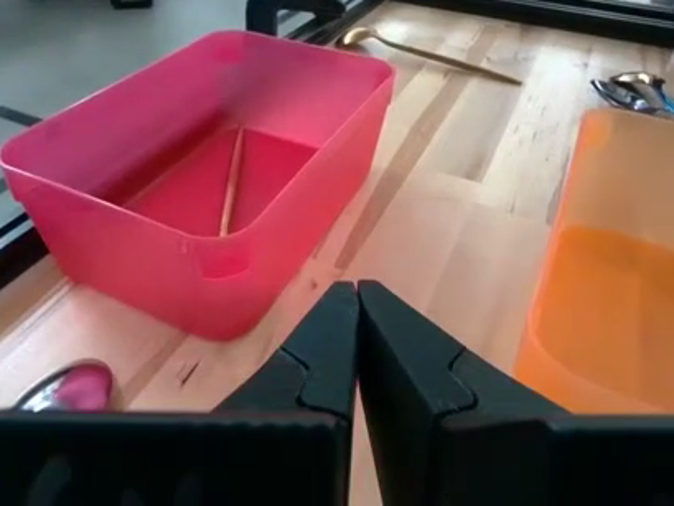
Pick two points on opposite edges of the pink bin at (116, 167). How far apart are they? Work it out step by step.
Actual span ≈ 18.8 cm
Edge pixels: (63, 268), (389, 100)
Span in the image = √((389 - 63)² + (268 - 100)²) = 367 px
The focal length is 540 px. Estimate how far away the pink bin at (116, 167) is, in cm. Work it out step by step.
Distance = focal length × actual span / span in the image = 540 × 18.8 / 367 = 27.7 cm
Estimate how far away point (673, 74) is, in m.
0.48
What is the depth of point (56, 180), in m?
0.26
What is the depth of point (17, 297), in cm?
24.9
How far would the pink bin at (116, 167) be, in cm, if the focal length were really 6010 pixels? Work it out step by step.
Distance = focal length × actual span / span in the image = 6010 × 18.8 / 367 = 307.9 cm
